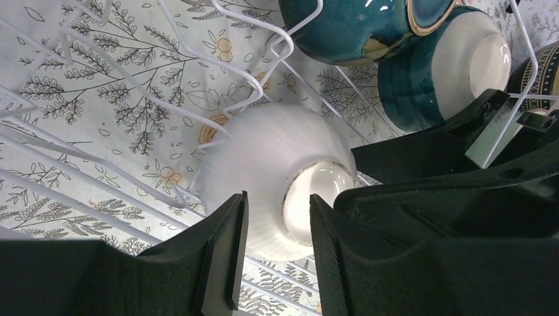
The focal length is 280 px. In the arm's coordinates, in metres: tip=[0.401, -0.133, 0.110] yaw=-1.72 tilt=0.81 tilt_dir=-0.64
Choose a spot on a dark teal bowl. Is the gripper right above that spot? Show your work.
Dark teal bowl: pixel (362, 29)
Going straight down, the gripper lands at: (267, 190)
Offset right in the picture ~ 0.052 m
Offset up in the picture ~ 0.089 m
Picture right, in the arm's axes = (cos(yaw), sin(yaw)) = (cos(-1.72), sin(-1.72)) = (-0.149, -0.989)
Picture up, in the arm's axes = (-sin(yaw), cos(yaw)) = (0.989, -0.149)
Move = offset right * picture right + offset up * picture up = 0.052 * (-0.149, -0.989) + 0.089 * (0.989, -0.149) = (0.080, -0.065) m
Target = tip + move = (0.401, -0.133) + (0.080, -0.065) = (0.481, -0.198) m
Length of the move = sqrt(0.080**2 + (-0.065)**2) = 0.103 m
Lined up (within 0.02 m)? 0.103 >= 0.02, so no
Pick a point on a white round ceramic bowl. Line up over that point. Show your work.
White round ceramic bowl: pixel (284, 160)
Going straight down, the gripper lands at: (267, 190)
Offset right in the picture ~ 0.012 m
Offset up in the picture ~ 0.016 m
Picture right, in the arm's axes = (cos(yaw), sin(yaw)) = (cos(-1.72), sin(-1.72)) = (-0.149, -0.989)
Picture up, in the arm's axes = (-sin(yaw), cos(yaw)) = (0.989, -0.149)
Move = offset right * picture right + offset up * picture up = 0.012 * (-0.149, -0.989) + 0.016 * (0.989, -0.149) = (0.014, -0.014) m
Target = tip + move = (0.401, -0.133) + (0.014, -0.014) = (0.415, -0.147) m
Length of the move = sqrt(0.014**2 + (-0.014)**2) = 0.01980 m
Lined up before the move (within 0.02 m)? 0.01980 < 0.02, so yes
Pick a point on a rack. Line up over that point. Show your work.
Rack: pixel (14, 138)
Going straight down, the gripper lands at: (267, 190)
Offset right in the picture ~ -0.133 m
Offset up in the picture ~ 0.028 m
Picture right, in the arm's axes = (cos(yaw), sin(yaw)) = (cos(-1.72), sin(-1.72)) = (-0.149, -0.989)
Picture up, in the arm's axes = (-sin(yaw), cos(yaw)) = (0.989, -0.149)
Move = offset right * picture right + offset up * picture up = -0.133 * (-0.149, -0.989) + 0.028 * (0.989, -0.149) = (0.048, 0.127) m
Target = tip + move = (0.401, -0.133) + (0.048, 0.127) = (0.449, -0.006) m
Length of the move = sqrt(0.048**2 + 0.127**2) = 0.136 m
Lined up before the move (within 0.02 m)? 0.136 >= 0.02, so no
